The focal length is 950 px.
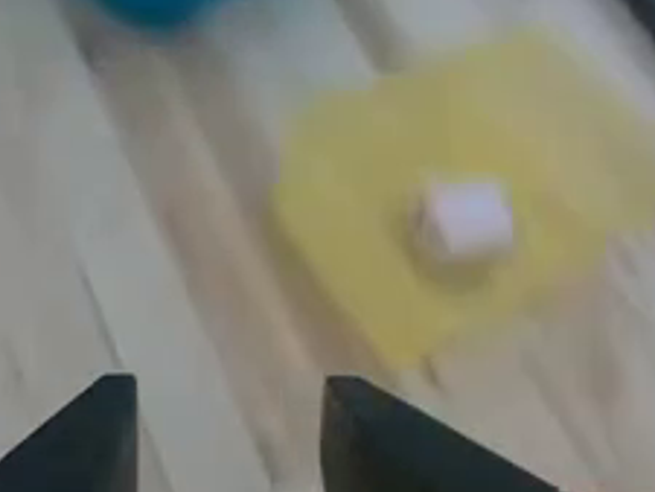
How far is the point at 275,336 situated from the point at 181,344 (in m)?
0.05

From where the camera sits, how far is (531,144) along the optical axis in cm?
58.7

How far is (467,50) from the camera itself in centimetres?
61.6

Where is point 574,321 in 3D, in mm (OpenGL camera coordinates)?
(124, -39, -522)

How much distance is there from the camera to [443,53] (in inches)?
23.90

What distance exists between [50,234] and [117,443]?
1.202ft

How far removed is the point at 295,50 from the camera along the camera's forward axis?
22.15 inches

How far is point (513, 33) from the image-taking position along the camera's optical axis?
642 millimetres

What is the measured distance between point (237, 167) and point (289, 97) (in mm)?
65

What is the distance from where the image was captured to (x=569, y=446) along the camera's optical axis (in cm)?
47.7

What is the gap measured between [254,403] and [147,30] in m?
0.23

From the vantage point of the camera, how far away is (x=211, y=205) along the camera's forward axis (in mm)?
477

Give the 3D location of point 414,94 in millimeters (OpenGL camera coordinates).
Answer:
(48, 89, -576)

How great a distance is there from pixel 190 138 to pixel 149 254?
80 millimetres

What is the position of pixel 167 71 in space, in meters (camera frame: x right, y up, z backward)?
(-0.089, 0.097, -0.517)

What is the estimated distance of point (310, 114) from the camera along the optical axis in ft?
1.76

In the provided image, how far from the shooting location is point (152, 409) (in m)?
0.40
